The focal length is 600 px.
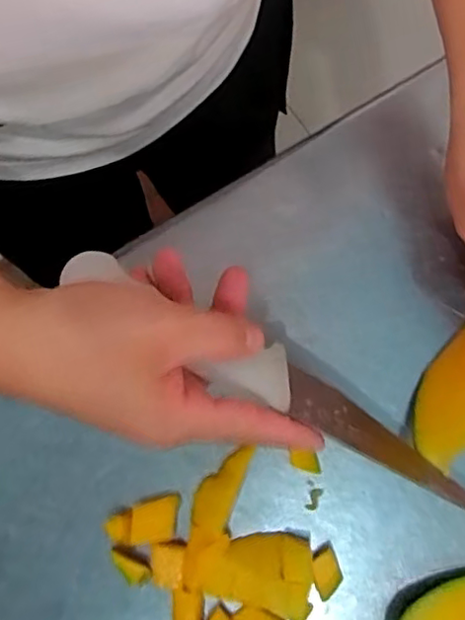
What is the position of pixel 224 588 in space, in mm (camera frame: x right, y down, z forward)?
(-2, 141, 342)

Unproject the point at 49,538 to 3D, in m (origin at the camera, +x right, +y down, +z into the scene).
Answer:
(-0.098, 0.121, 0.366)

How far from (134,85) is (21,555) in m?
0.270

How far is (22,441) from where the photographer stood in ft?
1.244

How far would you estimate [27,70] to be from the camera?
0.286 m

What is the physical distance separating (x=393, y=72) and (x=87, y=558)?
1.271m

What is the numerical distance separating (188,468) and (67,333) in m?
0.155

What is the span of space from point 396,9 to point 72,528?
1.353m

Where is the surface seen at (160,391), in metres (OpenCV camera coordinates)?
(-0.028, 0.031, 0.254)

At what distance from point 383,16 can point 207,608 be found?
4.432 feet

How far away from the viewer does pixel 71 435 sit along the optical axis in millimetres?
374

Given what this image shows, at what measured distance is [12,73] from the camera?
0.285m

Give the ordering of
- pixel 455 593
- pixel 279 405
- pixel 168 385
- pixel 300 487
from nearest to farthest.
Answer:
pixel 168 385 < pixel 279 405 < pixel 455 593 < pixel 300 487

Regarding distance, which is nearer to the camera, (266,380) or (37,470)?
(266,380)

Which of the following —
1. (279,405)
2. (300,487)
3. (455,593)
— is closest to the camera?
(279,405)

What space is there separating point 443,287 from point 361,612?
18.6cm

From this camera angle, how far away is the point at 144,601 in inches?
14.05

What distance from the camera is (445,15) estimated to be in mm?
289

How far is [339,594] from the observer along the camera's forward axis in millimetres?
347

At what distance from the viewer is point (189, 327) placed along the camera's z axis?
0.837 ft

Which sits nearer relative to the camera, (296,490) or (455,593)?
(455,593)

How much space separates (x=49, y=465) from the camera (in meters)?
0.372

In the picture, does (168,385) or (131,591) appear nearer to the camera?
(168,385)
